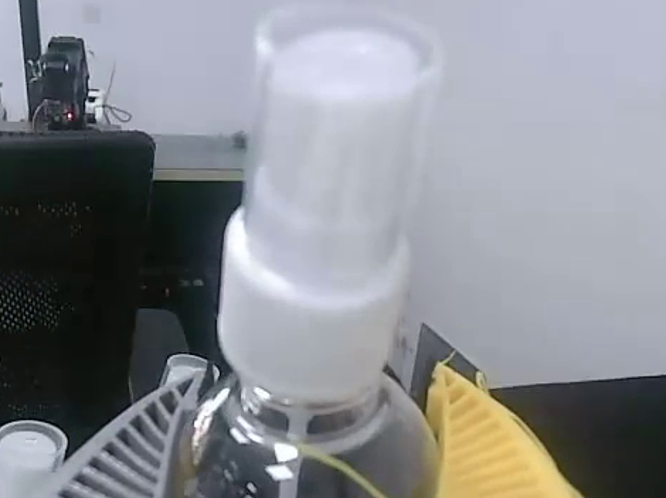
> how far pixel column 597, row 413 from pixel column 148, row 48
a: 2.4 m b: 1.4 m c: 0.8 m d: 0.4 m
b
> What's farther from the viewpoint: pixel column 503, row 351 or pixel column 549, row 190?
a: pixel column 503, row 351 b: pixel column 549, row 190
a
> Give the depth of pixel column 597, row 413 relative to the camera.
a: 0.5 m b: 1.3 m c: 0.8 m d: 0.3 m
a
